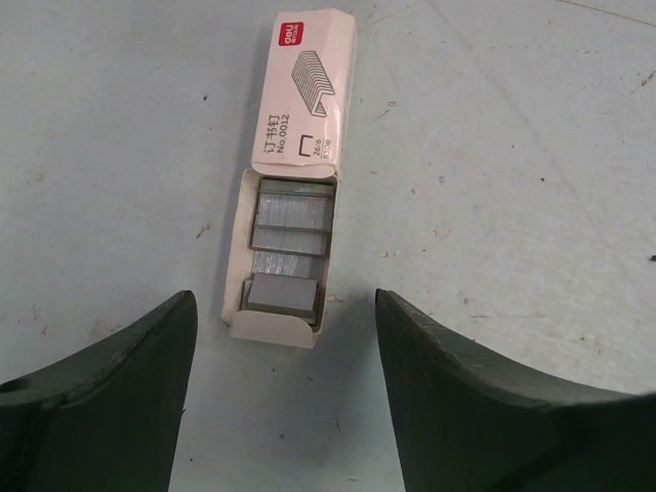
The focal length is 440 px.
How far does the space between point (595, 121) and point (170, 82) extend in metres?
0.16

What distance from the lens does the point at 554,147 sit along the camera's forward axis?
159 millimetres

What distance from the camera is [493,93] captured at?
16.3cm

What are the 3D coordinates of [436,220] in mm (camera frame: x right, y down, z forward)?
(37, -9, 159)

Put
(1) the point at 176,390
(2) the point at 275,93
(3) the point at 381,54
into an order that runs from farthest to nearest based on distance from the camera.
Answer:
(3) the point at 381,54, (2) the point at 275,93, (1) the point at 176,390

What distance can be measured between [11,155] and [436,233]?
177mm

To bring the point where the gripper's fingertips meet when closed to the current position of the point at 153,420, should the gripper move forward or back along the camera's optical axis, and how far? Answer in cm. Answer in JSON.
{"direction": "back", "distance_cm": 5.1}

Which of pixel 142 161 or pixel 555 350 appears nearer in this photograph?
pixel 555 350

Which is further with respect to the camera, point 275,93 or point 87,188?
point 87,188

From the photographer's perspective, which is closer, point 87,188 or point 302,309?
point 302,309

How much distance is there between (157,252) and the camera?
0.542ft

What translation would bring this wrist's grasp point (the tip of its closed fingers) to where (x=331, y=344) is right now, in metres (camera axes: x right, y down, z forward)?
(0.016, 0.017, 0.007)

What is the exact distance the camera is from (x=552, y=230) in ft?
0.51

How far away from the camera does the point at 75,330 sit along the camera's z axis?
6.44 inches

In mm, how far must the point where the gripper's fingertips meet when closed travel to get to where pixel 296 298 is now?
4

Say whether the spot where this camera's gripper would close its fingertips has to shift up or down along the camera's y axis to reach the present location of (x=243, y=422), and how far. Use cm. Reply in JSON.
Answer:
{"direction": "down", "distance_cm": 4.5}

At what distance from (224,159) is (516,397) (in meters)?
0.14

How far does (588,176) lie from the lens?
0.514 feet

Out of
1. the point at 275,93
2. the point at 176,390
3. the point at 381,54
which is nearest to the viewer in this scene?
the point at 176,390

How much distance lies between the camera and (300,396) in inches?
6.07

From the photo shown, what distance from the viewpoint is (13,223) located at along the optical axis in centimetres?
17.2

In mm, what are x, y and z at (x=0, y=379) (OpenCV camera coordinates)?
(-131, 53, 163)

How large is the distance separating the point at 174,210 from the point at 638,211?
0.16 metres

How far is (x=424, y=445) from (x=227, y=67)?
15.1cm

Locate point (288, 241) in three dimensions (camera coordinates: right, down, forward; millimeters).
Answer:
(-15, -2, 160)

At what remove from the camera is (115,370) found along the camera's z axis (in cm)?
7.9

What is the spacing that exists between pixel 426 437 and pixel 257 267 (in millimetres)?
86
